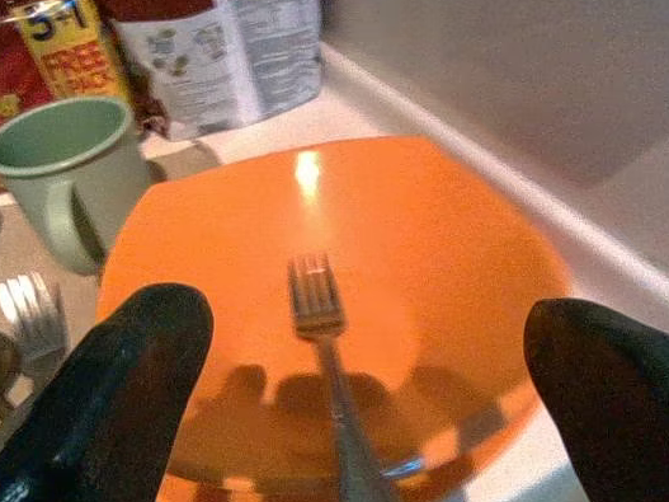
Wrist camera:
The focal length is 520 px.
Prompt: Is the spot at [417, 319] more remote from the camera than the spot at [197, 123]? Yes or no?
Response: No

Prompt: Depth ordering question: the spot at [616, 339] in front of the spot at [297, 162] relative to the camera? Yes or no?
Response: Yes

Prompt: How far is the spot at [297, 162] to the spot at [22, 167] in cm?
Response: About 16.1 centimeters

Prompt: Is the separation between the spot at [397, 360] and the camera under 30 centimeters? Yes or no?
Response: Yes

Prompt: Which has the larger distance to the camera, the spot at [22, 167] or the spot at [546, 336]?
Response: The spot at [22, 167]

